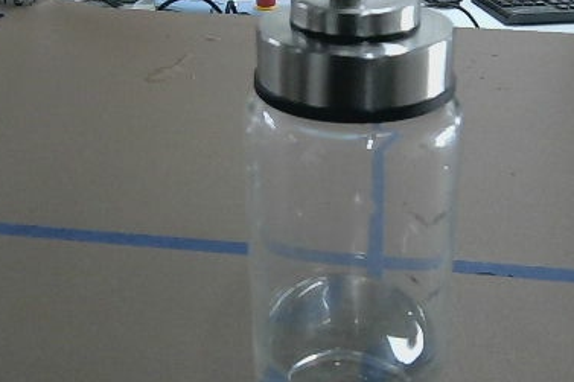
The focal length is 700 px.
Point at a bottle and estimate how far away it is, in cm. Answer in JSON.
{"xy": [353, 113], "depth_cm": 16.3}
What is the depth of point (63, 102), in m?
0.530
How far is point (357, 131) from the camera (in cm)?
16.5
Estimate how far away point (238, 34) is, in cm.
68.1
